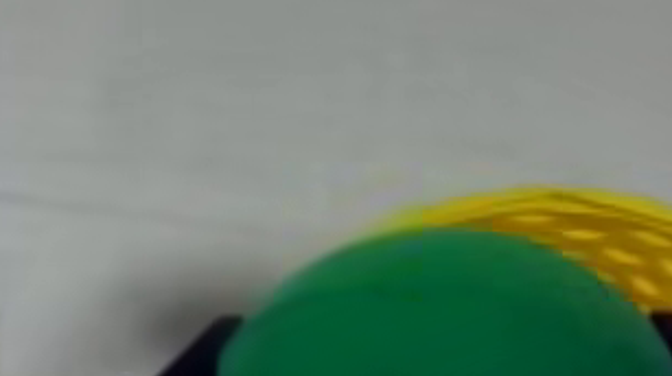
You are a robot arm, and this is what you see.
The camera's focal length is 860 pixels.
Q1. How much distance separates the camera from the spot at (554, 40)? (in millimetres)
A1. 439 millimetres

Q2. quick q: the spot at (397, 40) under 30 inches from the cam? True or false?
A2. True

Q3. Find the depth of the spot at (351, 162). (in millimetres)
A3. 409 millimetres

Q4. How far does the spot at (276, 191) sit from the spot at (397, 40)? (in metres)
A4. 0.102 metres

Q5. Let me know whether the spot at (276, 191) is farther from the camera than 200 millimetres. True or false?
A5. True

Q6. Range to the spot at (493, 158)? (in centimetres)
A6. 41.4 centimetres

